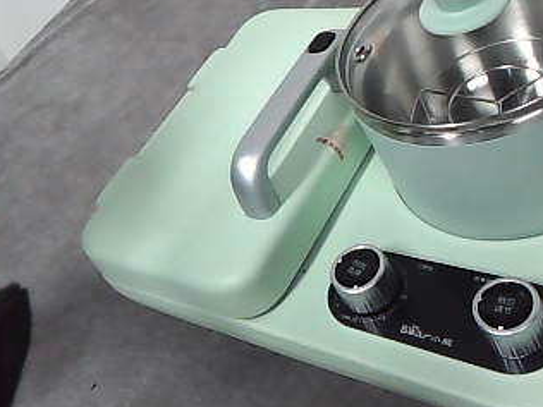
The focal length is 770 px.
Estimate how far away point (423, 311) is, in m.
0.411
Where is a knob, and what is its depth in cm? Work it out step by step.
Pixel: (365, 279)
Edges: (345, 251), (383, 308)
Apparent span = √((383 − 345)² + (308 − 251)²) = 69 px
Real span ≈ 3.9 cm
Distance = focal length × real span / apparent span = 770 × 3.9 / 69 = 43.5 cm
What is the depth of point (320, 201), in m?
0.480
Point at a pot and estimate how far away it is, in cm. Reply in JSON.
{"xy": [499, 88], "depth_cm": 44.5}
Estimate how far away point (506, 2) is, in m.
0.400
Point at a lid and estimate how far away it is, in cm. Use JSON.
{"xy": [499, 30], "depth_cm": 43.5}
